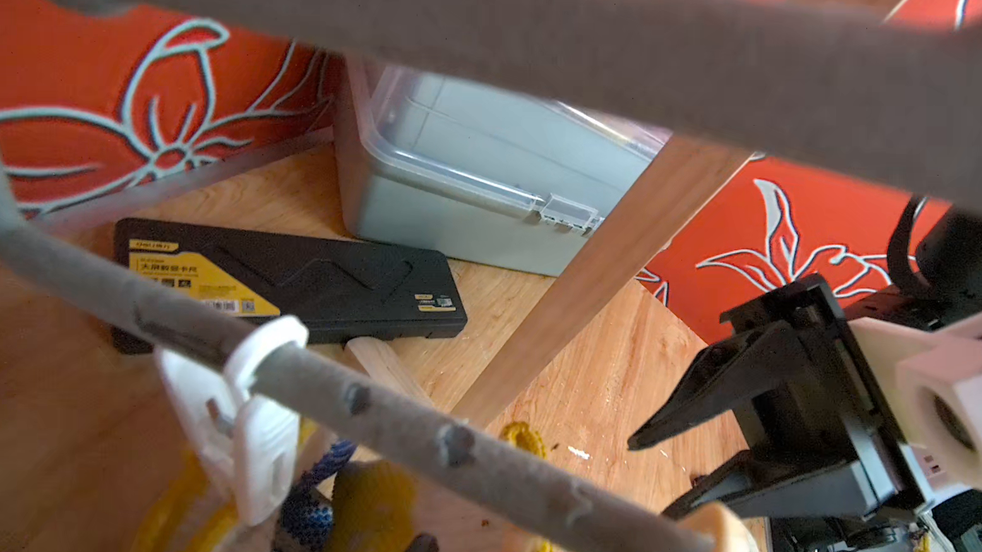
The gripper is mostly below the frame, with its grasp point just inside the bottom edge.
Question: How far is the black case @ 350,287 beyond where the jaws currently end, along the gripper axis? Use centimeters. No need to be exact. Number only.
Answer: 27

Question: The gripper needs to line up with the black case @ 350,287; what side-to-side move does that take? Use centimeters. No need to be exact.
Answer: left: 17

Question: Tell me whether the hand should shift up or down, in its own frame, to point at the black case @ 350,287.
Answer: down

